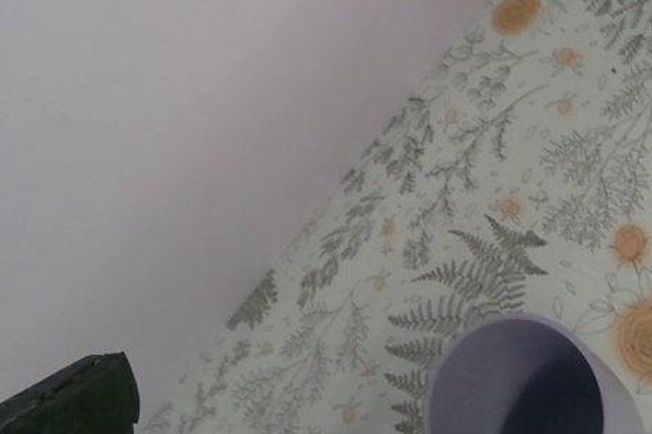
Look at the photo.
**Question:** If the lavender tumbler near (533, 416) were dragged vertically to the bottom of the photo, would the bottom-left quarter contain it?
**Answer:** no

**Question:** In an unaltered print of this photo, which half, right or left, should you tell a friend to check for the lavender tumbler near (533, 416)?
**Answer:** right

